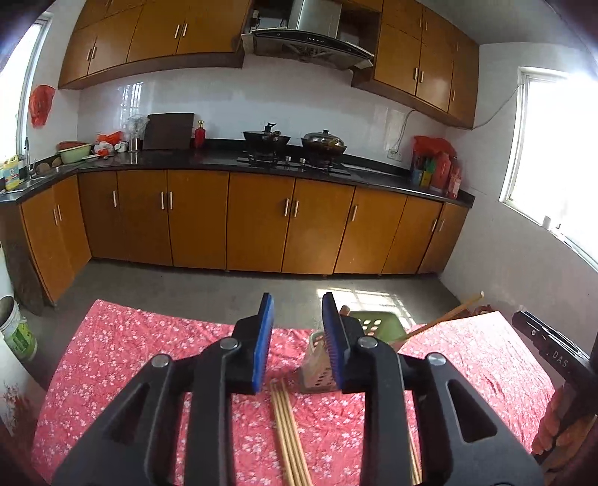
The real-world distance between point column 199, row 285 and point column 181, row 101 is approximately 1.40 m.
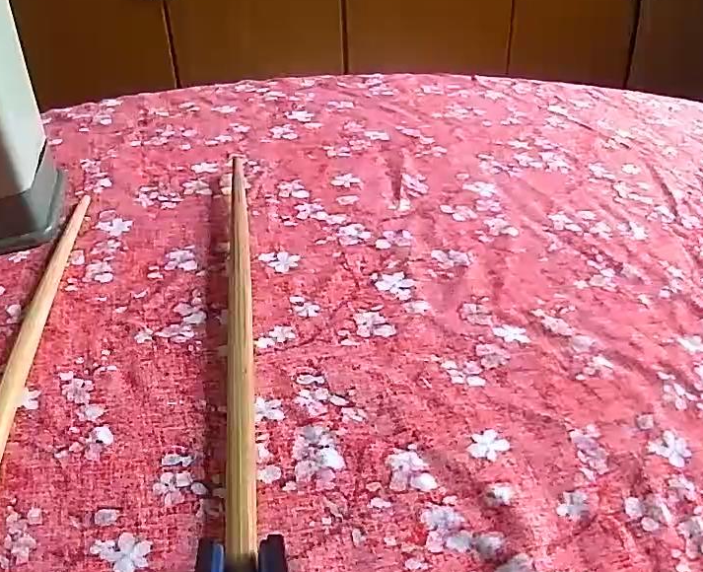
The real-world distance between point column 448, row 54 and point column 246, row 309 is approximately 1.37 m.
